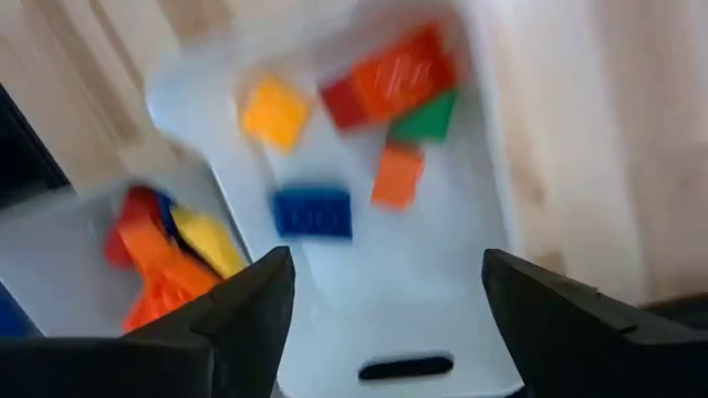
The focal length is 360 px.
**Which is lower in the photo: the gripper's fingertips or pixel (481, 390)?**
Pixel (481, 390) is lower in the photo.

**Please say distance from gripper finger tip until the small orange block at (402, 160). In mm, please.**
Distance is 97 mm.

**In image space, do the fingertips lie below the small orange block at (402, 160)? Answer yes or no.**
Yes.

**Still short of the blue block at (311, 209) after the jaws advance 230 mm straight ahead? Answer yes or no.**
no

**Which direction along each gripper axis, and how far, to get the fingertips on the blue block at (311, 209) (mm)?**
Shift 42 mm to the left, 27 mm down and 112 mm forward.

